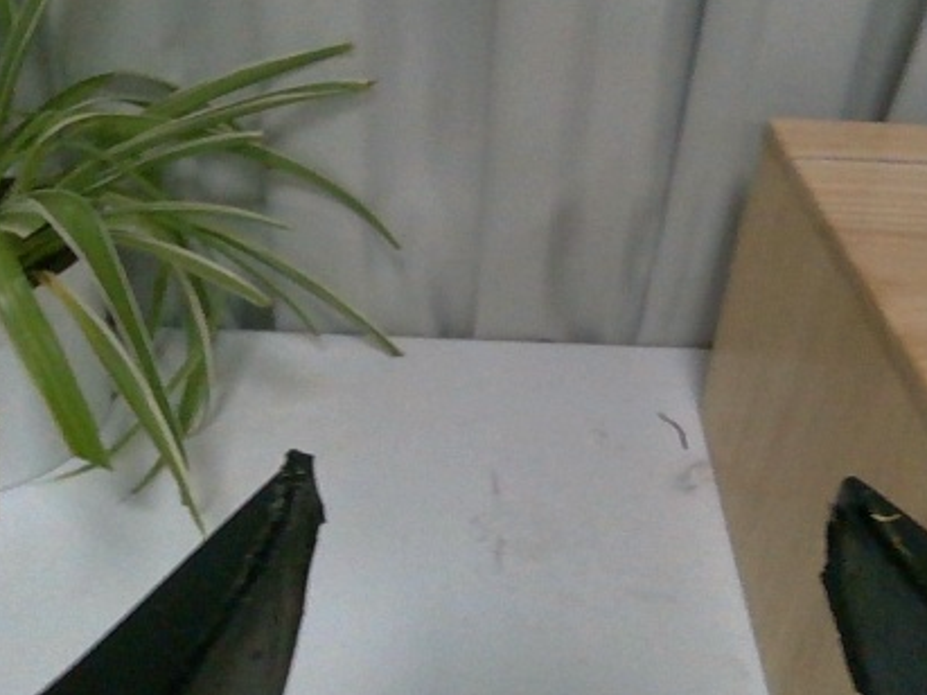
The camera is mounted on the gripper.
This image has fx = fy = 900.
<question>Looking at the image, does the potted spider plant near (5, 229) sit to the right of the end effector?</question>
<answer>No</answer>
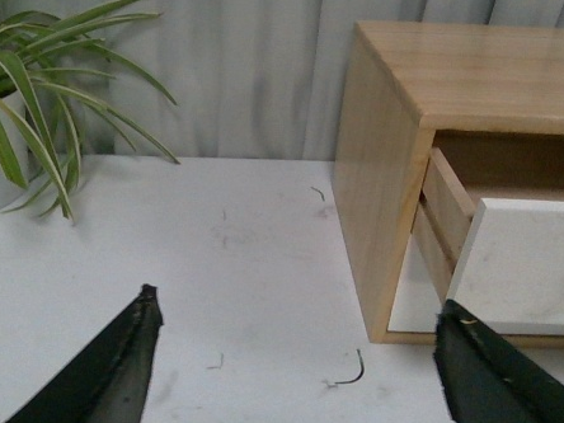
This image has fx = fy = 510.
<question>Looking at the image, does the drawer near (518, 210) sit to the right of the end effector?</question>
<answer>Yes</answer>
